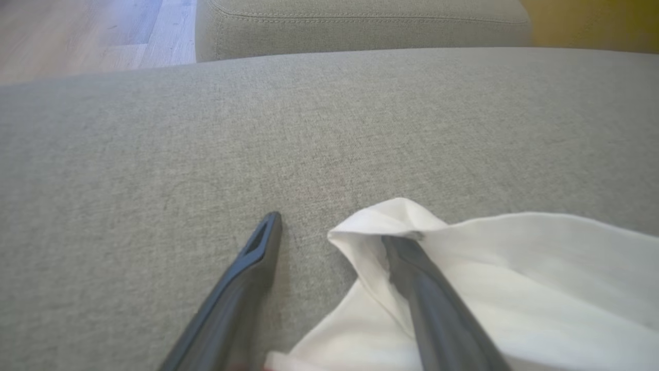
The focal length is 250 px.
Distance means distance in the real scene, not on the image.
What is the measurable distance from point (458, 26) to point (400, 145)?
0.356 meters

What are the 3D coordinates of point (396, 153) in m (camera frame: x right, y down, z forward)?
(0.033, -0.022, 0.126)

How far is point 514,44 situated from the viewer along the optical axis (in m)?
0.408

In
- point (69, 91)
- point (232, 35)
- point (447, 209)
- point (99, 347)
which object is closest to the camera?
point (99, 347)

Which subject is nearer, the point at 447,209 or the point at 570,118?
the point at 447,209

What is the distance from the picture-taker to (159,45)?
0.826m

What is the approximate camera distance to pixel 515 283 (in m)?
0.087

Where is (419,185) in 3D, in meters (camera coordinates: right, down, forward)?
(0.041, -0.005, 0.115)

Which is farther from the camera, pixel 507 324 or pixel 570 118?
pixel 570 118

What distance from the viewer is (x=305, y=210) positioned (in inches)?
4.10

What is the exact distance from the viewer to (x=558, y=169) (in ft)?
0.415

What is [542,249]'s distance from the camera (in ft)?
0.300

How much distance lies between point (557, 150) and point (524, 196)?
0.158ft

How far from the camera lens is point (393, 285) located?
0.276ft

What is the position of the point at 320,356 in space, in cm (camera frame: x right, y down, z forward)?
(-0.3, 4.7, 7.3)

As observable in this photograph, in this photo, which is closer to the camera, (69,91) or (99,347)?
(99,347)

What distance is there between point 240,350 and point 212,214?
0.055 m

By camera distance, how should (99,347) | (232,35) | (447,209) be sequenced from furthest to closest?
(232,35) → (447,209) → (99,347)

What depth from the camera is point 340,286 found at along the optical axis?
0.088 m

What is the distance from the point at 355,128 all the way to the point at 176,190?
0.298 ft

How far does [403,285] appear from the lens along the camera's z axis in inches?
3.07

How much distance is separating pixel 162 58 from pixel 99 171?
90.5 cm
